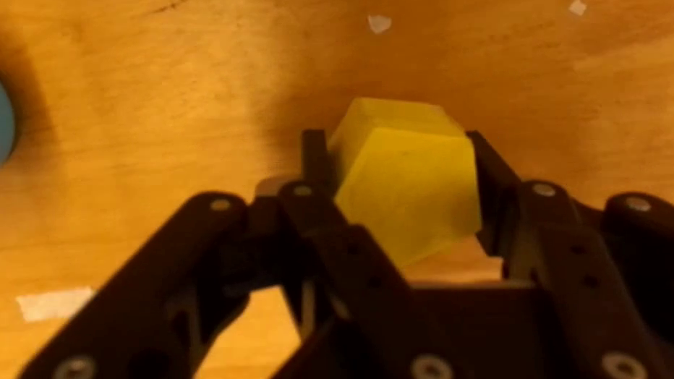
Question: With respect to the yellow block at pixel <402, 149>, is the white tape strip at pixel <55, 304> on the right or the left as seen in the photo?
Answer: Left.

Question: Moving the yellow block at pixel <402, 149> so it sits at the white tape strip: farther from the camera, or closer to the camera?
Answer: Farther.

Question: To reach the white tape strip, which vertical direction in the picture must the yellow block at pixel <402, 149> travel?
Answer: Down.

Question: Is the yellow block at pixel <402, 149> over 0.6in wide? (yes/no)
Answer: Yes.

